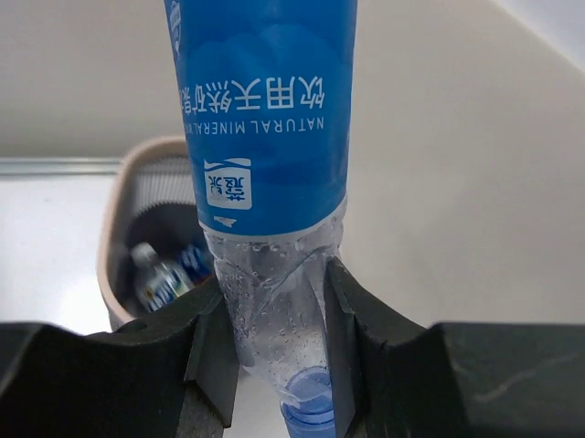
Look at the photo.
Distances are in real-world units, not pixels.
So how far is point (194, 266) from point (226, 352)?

466 millimetres

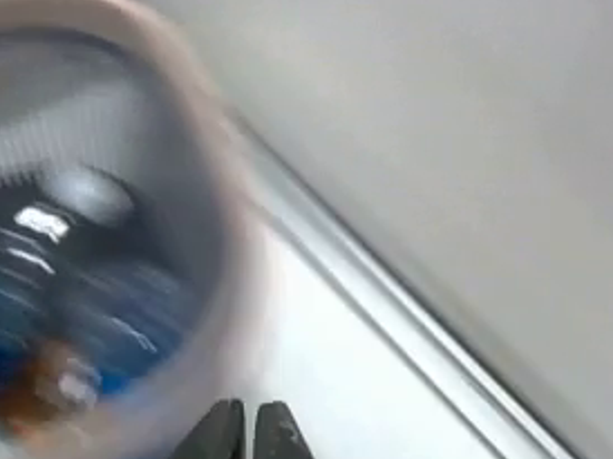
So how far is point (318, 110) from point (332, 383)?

218 millimetres

